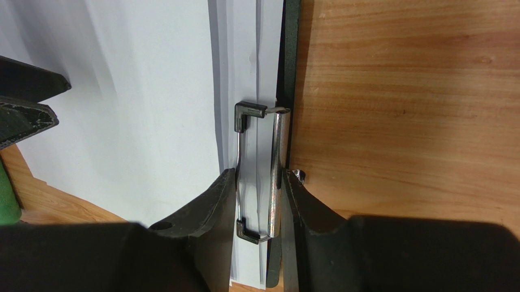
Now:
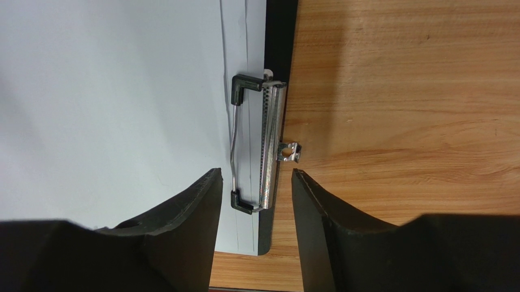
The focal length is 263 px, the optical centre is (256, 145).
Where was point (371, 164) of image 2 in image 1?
hidden
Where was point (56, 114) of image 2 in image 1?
[115, 136]
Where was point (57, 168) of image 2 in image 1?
[114, 175]
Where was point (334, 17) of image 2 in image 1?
[311, 86]
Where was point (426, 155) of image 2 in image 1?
hidden
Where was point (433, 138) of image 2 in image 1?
[424, 213]
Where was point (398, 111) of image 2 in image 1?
[382, 179]
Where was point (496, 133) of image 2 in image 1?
[504, 223]
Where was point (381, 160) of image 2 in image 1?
hidden
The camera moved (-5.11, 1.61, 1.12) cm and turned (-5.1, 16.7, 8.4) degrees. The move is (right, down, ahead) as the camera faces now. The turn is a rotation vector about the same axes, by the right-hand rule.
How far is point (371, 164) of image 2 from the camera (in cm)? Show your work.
Match in image 1: hidden, so can't triangulate
Depth by eye ≈ 15.9 cm
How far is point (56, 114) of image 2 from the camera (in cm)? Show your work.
Match in image 1: (115, 136)
Lens distortion: small
Corrected for the turn = (115, 136) rotated by (5.1, -16.7, -8.4) degrees = (-8, 140)
Parallax in x = -8 - 56 = -64 px
Pixels from centre = -8 - 256 = -264 px
Depth = (focal length * move right - pixels from centre * move ahead) / parallax = (263 * (-5.11) - (-264) * 1.12) / (-64) = (-1343.93 - (-295.68)) / (-64) = -1048.25 / (-64) = 16.4 cm
